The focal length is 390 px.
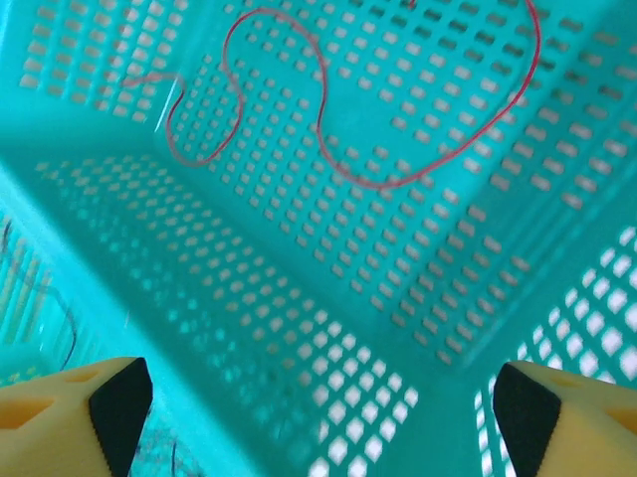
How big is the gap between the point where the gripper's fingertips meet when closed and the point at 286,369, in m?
0.096

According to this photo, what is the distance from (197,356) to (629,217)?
0.622 feet

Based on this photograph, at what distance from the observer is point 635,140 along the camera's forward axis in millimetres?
162

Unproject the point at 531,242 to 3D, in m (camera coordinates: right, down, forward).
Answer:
(0.102, 0.002, 0.184)

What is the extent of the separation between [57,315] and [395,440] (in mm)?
359

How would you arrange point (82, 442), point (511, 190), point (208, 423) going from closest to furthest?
point (82, 442) < point (208, 423) < point (511, 190)

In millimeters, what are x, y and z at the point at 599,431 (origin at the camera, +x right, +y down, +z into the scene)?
(45, 31, 62)

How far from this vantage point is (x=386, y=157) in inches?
8.50

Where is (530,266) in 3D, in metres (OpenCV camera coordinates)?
(0.102, 0.013, 0.185)

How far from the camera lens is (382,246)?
22.1 cm

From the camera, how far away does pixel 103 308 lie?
18.2 cm

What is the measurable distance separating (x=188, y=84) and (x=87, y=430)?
0.263 m

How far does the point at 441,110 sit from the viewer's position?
200 mm

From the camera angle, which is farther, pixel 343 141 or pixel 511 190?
pixel 343 141

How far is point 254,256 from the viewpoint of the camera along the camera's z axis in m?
0.244

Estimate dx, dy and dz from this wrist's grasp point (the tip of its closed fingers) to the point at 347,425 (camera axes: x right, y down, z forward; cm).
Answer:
(1.2, 4.9, 7.7)

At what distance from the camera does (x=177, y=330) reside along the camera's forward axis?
0.588 feet

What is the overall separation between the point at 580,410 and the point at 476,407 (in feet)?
0.416

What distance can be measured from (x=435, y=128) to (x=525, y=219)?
0.063 meters

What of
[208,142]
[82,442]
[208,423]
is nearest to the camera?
[82,442]

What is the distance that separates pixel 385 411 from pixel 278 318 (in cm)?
7.1

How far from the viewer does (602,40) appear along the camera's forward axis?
165 millimetres

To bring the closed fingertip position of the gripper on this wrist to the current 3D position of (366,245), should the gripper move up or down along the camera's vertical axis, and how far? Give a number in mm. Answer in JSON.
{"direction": "up", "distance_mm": 29}

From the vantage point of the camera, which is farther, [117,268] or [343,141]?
[343,141]

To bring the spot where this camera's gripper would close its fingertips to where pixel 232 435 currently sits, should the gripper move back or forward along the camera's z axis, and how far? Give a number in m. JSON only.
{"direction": "forward", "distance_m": 0.056}

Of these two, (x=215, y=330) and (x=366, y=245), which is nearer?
(x=215, y=330)

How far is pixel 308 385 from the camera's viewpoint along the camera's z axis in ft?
0.595
